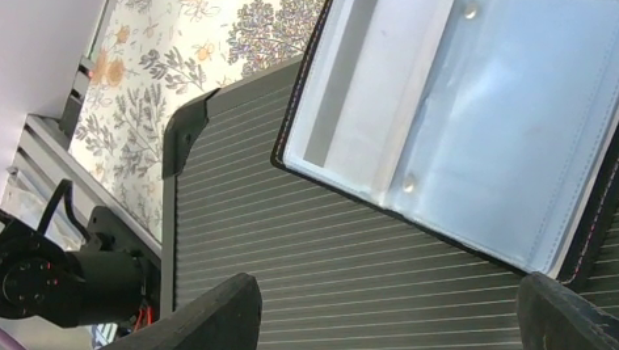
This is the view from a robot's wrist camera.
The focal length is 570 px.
Could you tell me how far apart point (567, 222) and point (428, 138) really are?
Answer:
Approx. 2.5 in
i need the depth for point (428, 138)
Answer:
Approx. 8.6 in
Which lies at the greater depth: point (152, 304) or point (467, 278)?
Answer:
Point (152, 304)
So is point (586, 296) further from the camera than 5 in, would you say? (yes/no)
Answer:
Yes
Compute the depth of point (588, 76) in camera coordinates.
Answer:
Approx. 7.1 in
